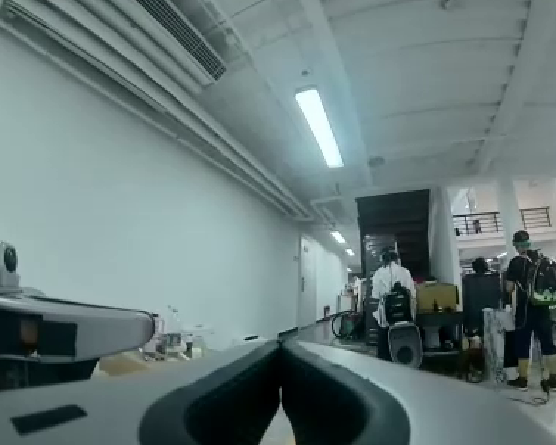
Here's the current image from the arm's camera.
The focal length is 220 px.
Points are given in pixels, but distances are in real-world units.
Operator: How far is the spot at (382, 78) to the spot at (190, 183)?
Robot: About 2.03 m.
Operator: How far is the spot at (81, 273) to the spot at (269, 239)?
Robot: About 2.58 m.
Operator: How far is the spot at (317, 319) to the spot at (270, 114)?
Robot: About 4.69 m.
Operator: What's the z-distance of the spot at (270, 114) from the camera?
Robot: It's 2.16 m away.
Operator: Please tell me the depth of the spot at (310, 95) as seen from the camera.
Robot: That's 1.51 m.
